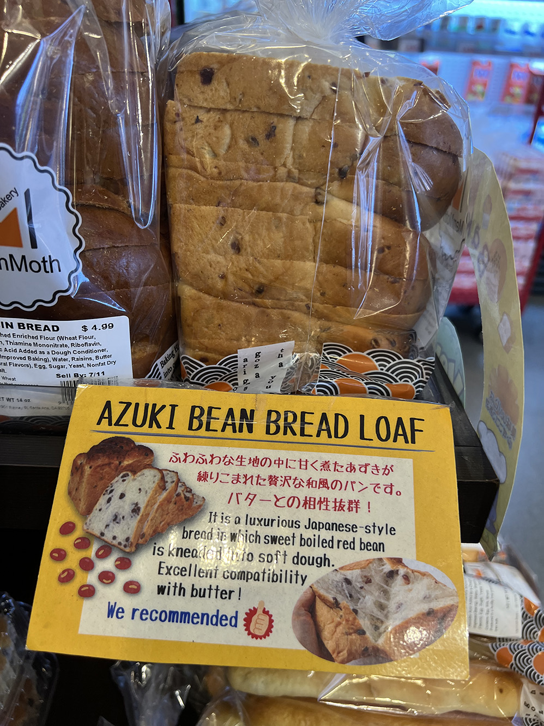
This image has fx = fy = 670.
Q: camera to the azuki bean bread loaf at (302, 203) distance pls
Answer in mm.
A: The camera is 383 millimeters from the azuki bean bread loaf at (302, 203).
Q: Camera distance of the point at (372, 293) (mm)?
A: Estimated at 398 millimeters.
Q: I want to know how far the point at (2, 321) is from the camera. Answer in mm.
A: It's roughly 359 millimeters from the lens.
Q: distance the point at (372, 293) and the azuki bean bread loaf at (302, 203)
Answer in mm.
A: Estimated: 68 millimeters.
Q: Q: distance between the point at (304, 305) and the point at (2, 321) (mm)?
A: ~171 millimeters
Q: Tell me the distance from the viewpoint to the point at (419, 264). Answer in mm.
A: 395 millimeters.
